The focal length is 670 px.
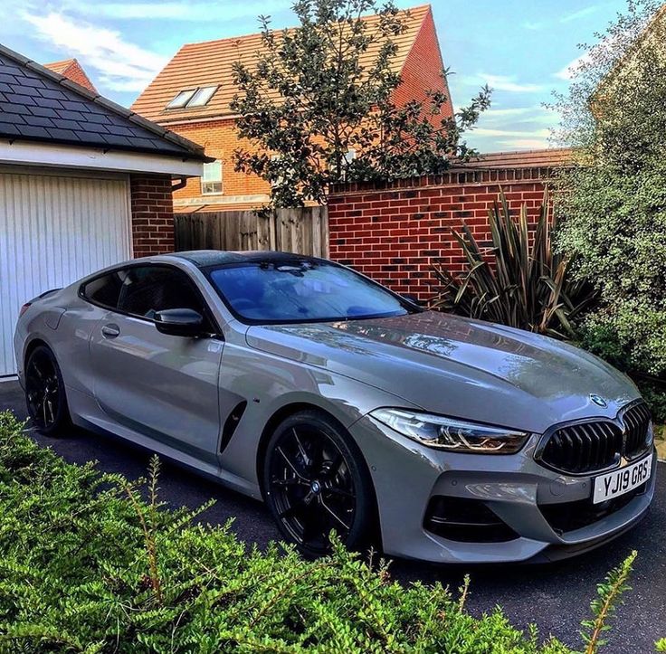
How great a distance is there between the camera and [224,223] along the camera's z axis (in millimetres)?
8953

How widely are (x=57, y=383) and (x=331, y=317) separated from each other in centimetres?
222

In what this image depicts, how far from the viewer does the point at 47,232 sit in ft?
24.7

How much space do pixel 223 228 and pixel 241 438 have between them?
6.12m

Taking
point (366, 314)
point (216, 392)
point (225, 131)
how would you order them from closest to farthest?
point (216, 392)
point (366, 314)
point (225, 131)

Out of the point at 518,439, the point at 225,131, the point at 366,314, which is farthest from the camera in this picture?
the point at 225,131

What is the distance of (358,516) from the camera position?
2.71m

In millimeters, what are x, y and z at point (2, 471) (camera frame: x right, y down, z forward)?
(-1397, 611, 2826)

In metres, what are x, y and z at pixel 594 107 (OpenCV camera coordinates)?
(2.13, -1.80, 5.46)

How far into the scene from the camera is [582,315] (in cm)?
561

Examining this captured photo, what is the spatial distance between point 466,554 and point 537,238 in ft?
13.1

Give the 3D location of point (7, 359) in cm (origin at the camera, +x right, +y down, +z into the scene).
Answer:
(-354, 35, 729)

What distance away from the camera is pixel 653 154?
4.96 metres

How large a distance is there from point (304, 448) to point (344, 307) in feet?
4.08

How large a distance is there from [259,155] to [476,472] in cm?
744

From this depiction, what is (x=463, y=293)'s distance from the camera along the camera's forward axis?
609cm

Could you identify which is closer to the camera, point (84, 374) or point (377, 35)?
point (84, 374)

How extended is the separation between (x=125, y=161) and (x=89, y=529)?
6.30m

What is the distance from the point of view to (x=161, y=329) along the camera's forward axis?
363 centimetres

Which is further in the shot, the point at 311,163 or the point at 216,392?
the point at 311,163

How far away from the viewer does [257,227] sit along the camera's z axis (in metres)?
8.61

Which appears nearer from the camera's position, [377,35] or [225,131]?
[377,35]

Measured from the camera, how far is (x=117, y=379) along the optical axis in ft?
13.5
